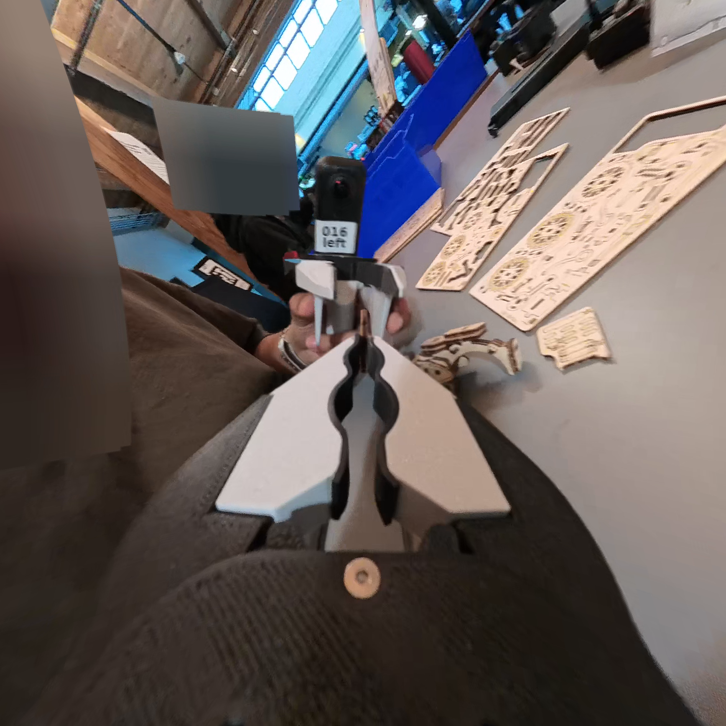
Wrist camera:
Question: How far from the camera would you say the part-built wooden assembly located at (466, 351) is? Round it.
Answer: It's roughly 7 inches from the lens.

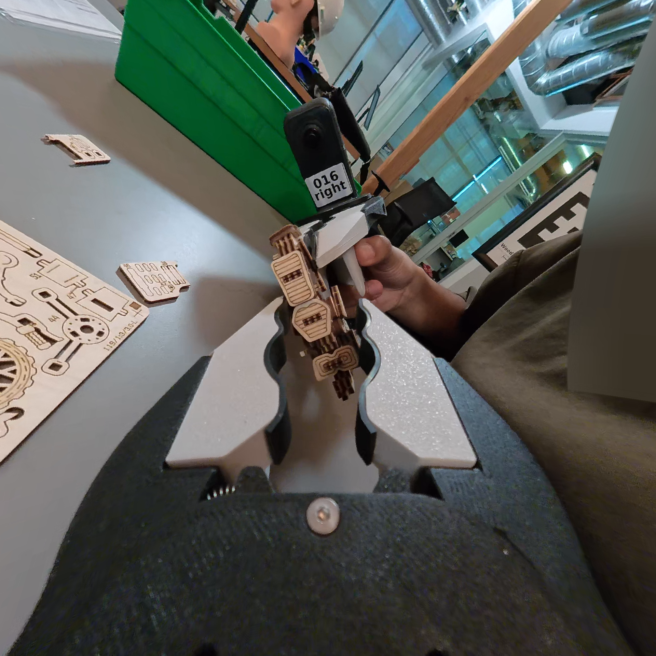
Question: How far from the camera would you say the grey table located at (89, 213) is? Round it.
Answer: It's roughly 7 inches from the lens.

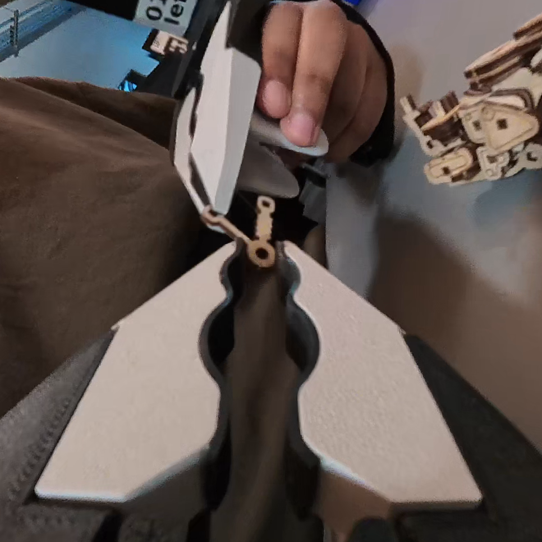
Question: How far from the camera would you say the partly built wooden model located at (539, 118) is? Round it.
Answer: It's roughly 5 inches from the lens.

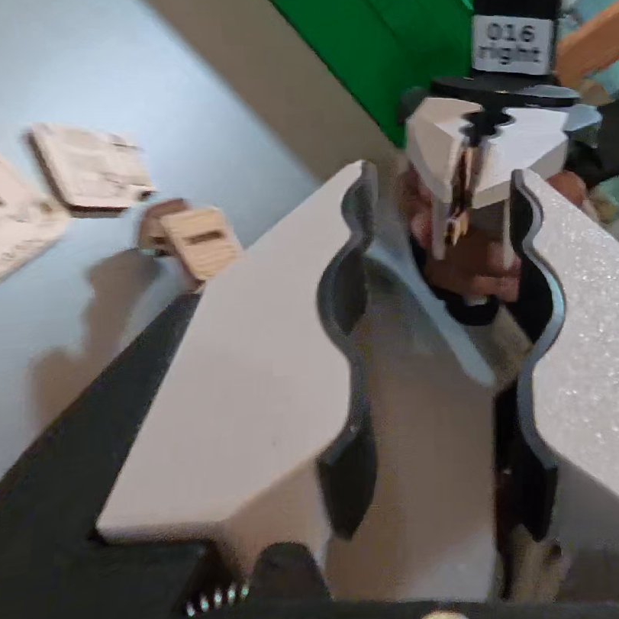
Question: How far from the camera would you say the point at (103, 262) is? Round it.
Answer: It's roughly 8 inches from the lens.

